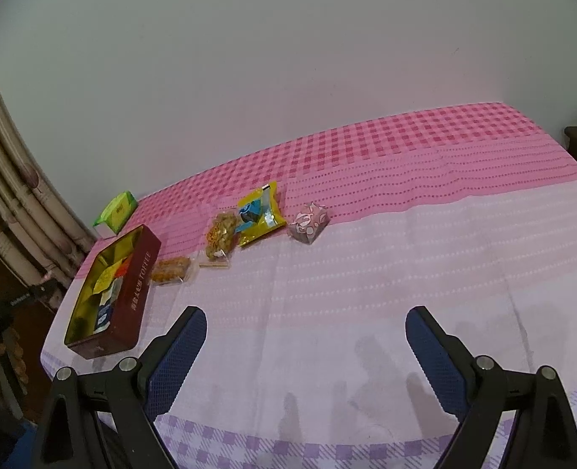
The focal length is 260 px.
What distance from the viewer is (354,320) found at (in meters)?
0.219

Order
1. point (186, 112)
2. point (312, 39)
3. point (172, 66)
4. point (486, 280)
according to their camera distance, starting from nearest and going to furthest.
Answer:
point (486, 280) → point (312, 39) → point (172, 66) → point (186, 112)

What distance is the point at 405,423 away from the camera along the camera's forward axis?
0.139 metres

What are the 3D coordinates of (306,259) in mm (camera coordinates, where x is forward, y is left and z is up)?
(293, -20, -28)

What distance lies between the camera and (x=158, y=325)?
0.314 metres

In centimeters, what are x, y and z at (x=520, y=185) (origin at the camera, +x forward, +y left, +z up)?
(22.8, -29.0, 6.4)

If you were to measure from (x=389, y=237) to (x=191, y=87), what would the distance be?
20.34 inches

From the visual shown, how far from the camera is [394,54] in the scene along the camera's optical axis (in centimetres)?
38.1

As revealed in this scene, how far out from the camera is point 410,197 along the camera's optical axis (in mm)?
294

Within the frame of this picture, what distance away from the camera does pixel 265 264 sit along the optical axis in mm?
315

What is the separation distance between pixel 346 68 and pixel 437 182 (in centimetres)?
29.9

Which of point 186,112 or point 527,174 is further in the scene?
point 186,112

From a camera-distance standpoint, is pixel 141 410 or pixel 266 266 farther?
pixel 266 266

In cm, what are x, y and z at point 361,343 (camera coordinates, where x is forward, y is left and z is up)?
(20.1, -6.0, -9.2)

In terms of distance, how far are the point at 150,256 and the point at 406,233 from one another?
0.413 meters

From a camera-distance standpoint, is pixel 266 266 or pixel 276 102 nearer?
pixel 266 266

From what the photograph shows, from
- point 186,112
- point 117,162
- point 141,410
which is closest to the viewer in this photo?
point 141,410

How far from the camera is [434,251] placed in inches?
9.08

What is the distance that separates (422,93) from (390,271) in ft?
1.342

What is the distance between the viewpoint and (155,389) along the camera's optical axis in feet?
0.207

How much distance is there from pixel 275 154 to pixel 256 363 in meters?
0.418

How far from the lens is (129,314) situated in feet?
1.038

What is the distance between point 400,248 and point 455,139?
244mm
